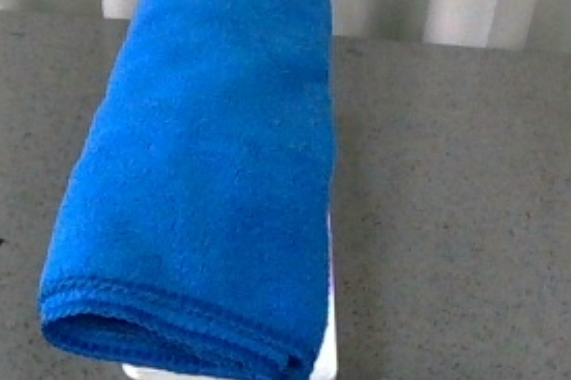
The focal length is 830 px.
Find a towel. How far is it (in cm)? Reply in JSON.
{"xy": [185, 264], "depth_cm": 28.1}
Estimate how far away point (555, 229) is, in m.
0.52
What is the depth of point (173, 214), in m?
0.30
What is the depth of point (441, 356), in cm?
43.0
